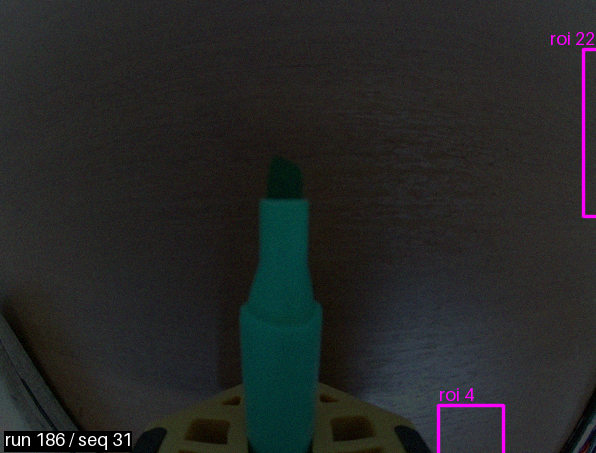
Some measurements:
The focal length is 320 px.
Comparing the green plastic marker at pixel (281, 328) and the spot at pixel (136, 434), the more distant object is the spot at pixel (136, 434).
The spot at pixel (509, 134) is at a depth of 8 cm.
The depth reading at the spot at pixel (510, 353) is 9 cm.
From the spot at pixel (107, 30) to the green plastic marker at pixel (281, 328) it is 12 cm.
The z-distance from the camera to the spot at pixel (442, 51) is 8 cm.
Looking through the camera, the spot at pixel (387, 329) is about 9 cm away.
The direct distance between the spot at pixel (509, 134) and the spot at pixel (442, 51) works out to 4 cm.
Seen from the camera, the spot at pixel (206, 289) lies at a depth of 9 cm.
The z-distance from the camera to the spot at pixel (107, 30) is 9 cm.
